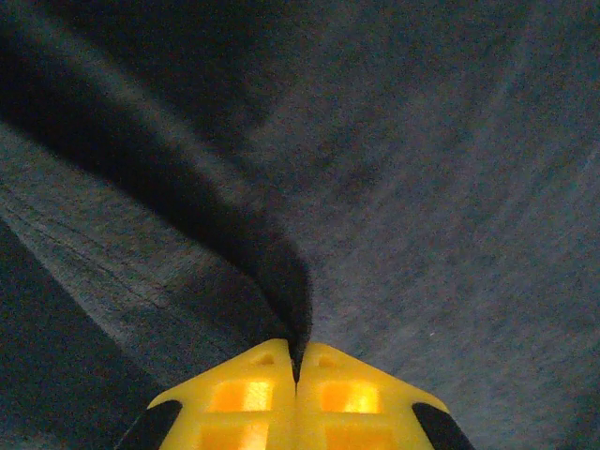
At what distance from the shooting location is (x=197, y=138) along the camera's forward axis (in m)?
0.116

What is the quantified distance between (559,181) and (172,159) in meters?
0.174

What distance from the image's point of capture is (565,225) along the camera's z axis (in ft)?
0.615

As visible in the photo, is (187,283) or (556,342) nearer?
(187,283)

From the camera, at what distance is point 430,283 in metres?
0.175

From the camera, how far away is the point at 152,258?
0.413ft

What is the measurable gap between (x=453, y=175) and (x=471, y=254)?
0.146ft

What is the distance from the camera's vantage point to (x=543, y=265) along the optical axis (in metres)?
0.195

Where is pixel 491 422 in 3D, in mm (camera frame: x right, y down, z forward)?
(134, 132, 247)

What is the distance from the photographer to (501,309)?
200mm

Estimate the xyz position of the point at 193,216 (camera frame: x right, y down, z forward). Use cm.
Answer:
(-3.5, -0.4, 12.7)

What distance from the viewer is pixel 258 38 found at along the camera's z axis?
11.0 cm

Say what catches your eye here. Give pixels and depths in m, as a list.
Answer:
- black cloth (282, 282): 0.148 m

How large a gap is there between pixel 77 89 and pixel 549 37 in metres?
0.166

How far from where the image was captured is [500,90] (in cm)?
14.3

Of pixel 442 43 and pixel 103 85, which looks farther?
pixel 442 43

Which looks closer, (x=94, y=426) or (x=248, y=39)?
(x=248, y=39)

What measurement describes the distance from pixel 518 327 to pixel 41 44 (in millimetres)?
251
